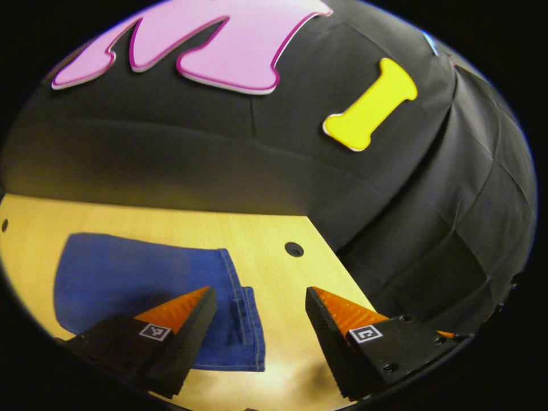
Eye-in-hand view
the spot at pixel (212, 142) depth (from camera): 268 mm
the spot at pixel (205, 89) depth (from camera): 193 mm
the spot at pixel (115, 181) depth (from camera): 236 mm
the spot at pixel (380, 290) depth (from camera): 615 mm
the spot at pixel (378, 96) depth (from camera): 276 mm
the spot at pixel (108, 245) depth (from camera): 179 mm
